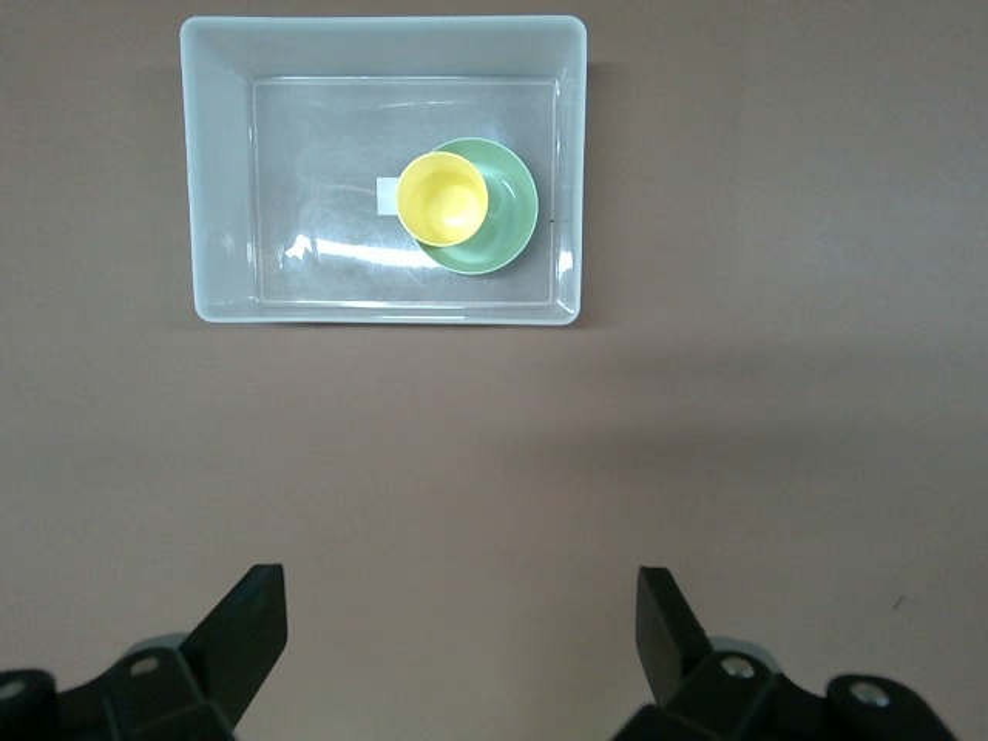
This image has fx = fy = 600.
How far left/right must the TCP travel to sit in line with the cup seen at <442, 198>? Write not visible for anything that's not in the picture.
Left 40 millimetres.
